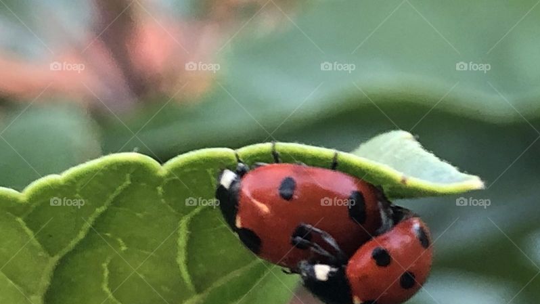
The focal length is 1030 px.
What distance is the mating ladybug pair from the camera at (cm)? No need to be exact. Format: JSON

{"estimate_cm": 5}

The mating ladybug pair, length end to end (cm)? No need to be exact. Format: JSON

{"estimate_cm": 1}

